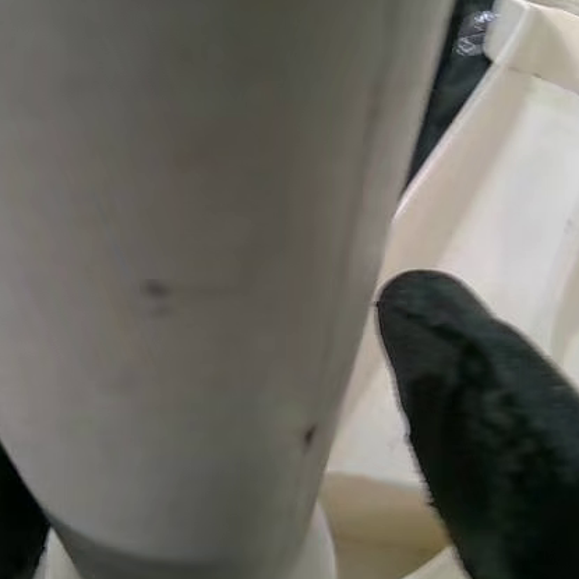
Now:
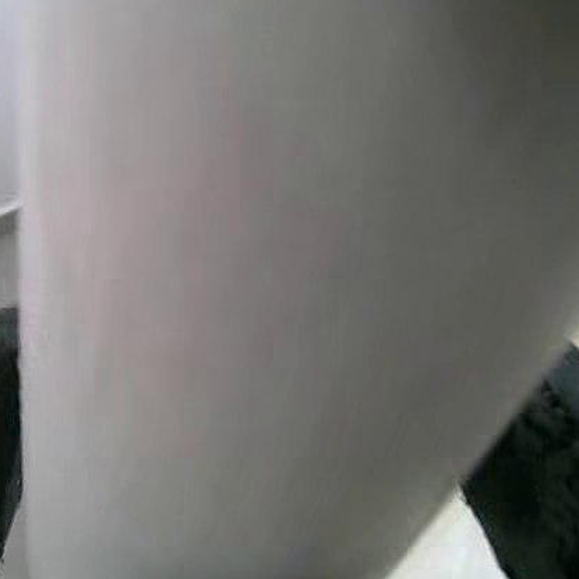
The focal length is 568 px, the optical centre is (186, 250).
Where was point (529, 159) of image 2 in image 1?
out of view
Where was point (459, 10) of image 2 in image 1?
out of view
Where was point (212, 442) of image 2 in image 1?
out of view
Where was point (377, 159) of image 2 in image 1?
out of view
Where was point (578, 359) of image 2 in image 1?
on the gripper
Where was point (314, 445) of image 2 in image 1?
out of view
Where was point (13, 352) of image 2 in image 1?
on the gripper
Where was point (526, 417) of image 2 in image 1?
on the gripper
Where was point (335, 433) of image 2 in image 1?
out of view
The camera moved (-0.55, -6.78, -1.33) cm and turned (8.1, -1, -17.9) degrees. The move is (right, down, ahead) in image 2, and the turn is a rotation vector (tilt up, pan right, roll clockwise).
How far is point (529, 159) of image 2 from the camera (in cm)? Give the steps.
Same point in image 1: out of view, so can't triangulate
Estimated depth ≈ 7.6 cm
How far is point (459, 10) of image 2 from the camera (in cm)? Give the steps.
Same point in image 1: out of view, so can't triangulate
Estimated depth ≈ 8.1 cm
